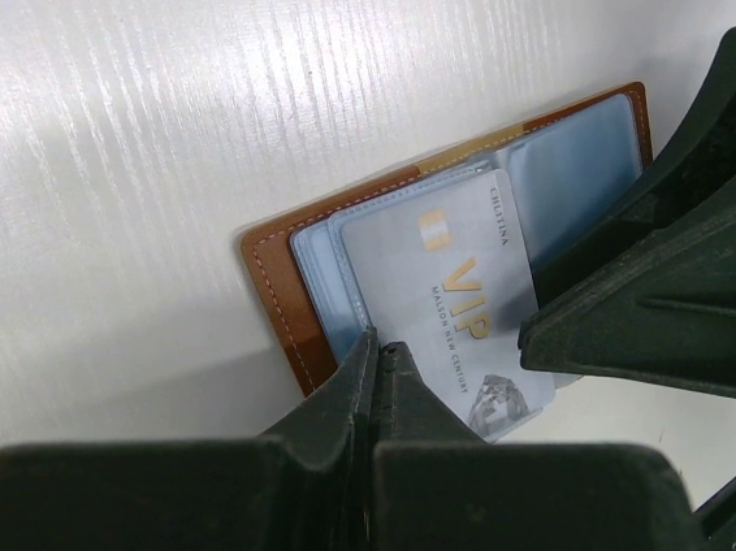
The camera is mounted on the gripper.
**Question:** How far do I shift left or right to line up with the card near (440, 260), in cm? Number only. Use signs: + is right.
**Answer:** 1.5

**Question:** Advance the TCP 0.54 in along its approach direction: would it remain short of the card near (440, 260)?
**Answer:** yep

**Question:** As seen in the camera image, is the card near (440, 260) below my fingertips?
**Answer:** nope

